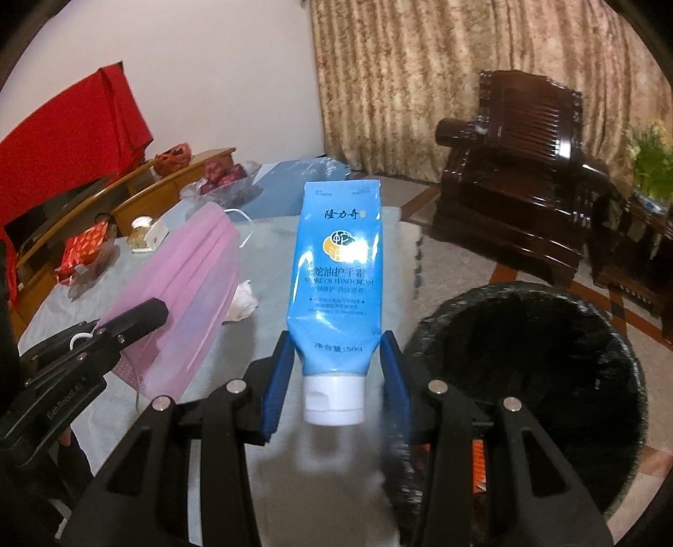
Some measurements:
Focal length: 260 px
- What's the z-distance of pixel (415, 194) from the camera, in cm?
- 179.9 cm
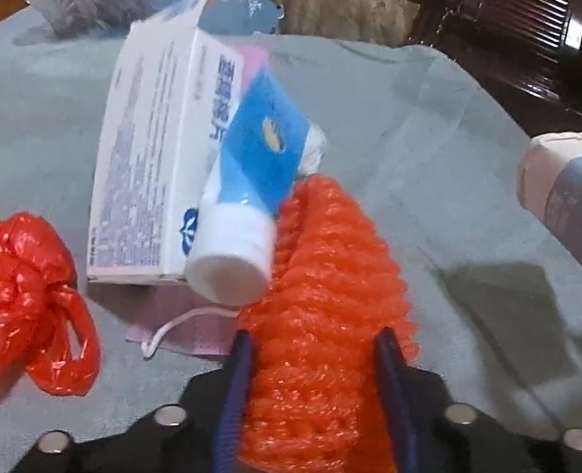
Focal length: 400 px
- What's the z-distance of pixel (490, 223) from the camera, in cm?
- 24.0 cm
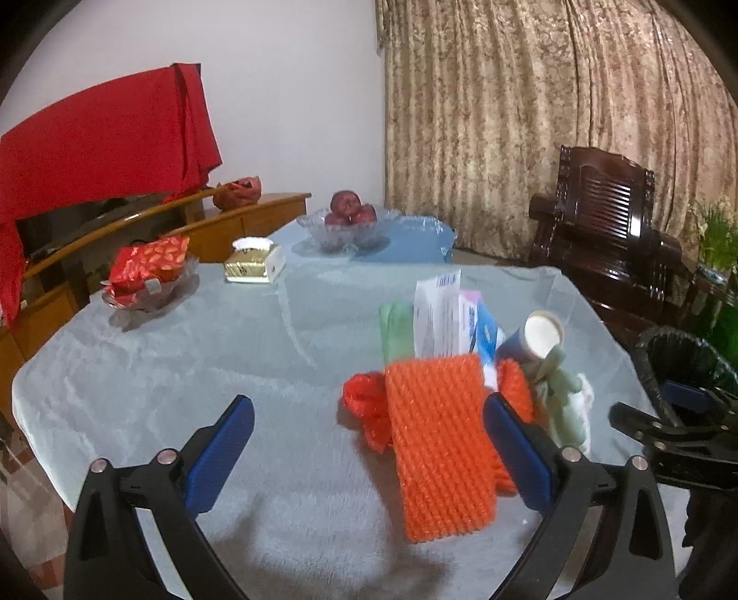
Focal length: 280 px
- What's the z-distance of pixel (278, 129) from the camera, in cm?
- 152.1 cm
